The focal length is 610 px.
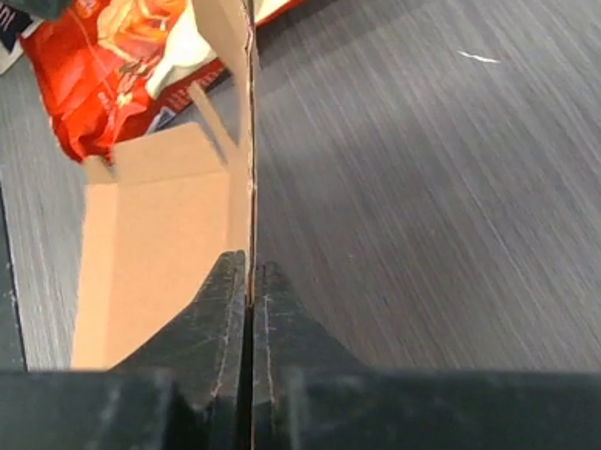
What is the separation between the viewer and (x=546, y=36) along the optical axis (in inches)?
14.37

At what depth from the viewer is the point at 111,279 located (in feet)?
1.259

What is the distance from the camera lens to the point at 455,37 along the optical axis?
0.385m

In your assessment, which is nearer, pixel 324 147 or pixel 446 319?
pixel 446 319

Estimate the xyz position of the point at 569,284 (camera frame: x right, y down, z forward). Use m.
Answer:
(0.140, 0.031, 0.326)

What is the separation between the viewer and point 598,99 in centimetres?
34.5

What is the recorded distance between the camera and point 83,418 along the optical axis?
33mm

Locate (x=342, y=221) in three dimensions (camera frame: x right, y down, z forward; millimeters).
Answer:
(26, -3, 378)

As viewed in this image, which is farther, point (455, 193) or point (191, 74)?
point (191, 74)

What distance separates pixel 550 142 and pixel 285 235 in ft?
0.542

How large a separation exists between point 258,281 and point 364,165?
268 millimetres

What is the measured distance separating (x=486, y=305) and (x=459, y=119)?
113 mm

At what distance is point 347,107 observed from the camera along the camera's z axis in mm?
398

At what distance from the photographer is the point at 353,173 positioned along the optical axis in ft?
1.259

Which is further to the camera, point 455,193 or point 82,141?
point 82,141

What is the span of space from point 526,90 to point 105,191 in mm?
275

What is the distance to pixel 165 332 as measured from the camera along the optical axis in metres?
0.095

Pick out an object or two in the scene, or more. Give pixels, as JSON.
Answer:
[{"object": "thin card", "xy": [247, 105]}]
